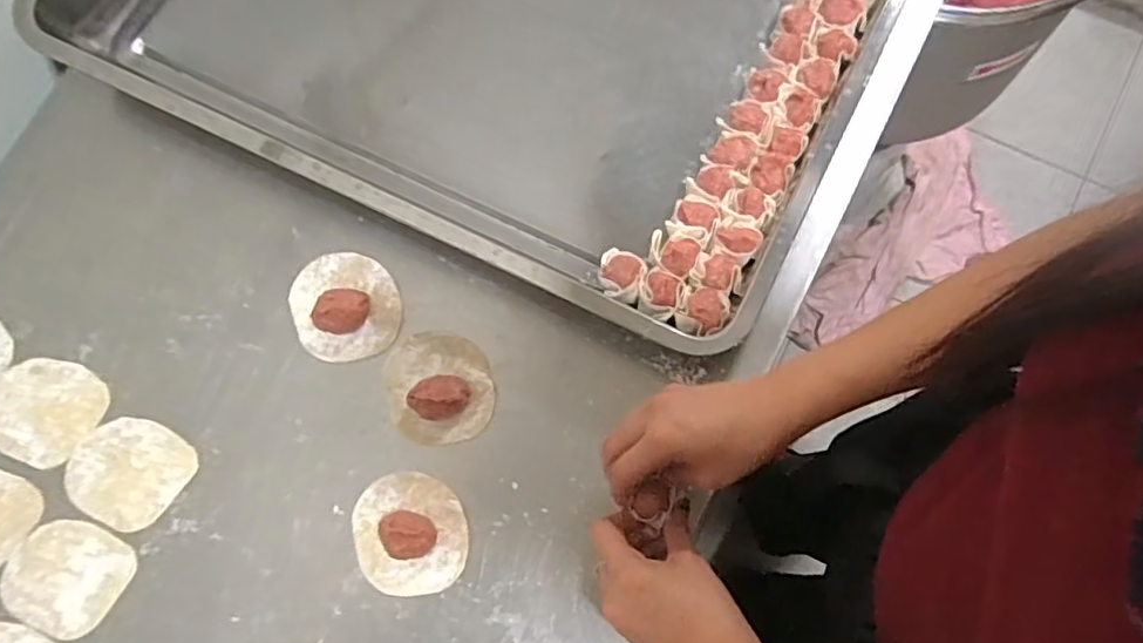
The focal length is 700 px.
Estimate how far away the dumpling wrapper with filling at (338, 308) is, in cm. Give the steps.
Edges: (288, 306), (402, 306)
Actual size ≈ 8.4 cm
Size in the image = 402 - 288 = 114 px
Depth = focal length * actual size / size in the image = 700 * 8.4 / 114 = 51.6 cm
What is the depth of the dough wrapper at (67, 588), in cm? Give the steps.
Edges: (102, 529), (30, 628)
Actual size ≈ 8.5 cm
Size in the image = sqrt((102 - 30)^2 + (628 - 529)^2) = 122 px
Depth = focal length * actual size / size in the image = 700 * 8.5 / 122 = 48.8 cm
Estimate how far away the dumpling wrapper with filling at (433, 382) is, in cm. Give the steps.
Edges: (385, 386), (496, 386)
Actual size ≈ 8.0 cm
Size in the image = 496 - 385 = 111 px
Depth = focal length * actual size / size in the image = 700 * 8.0 / 111 = 50.5 cm
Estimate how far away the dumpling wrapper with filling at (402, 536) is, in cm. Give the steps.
Edges: (410, 472), (409, 599)
Actual size ≈ 8.8 cm
Size in the image = sqrt((410 - 409)^2 + (599 - 472)^2) = 127 px
Depth = focal length * actual size / size in the image = 700 * 8.8 / 127 = 48.5 cm
